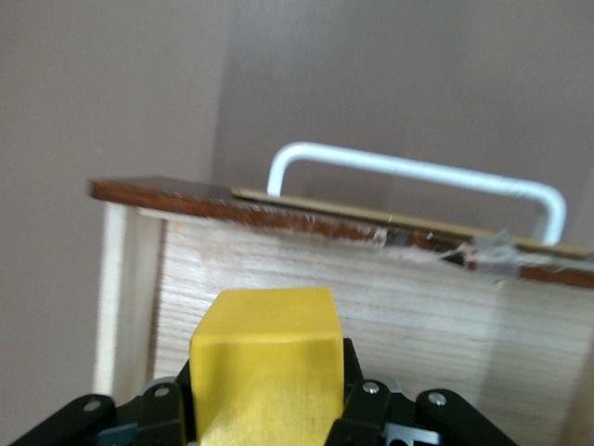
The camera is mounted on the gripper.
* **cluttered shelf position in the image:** Cluttered shelf not found
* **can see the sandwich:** Nope
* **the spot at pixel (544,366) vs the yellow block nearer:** The yellow block
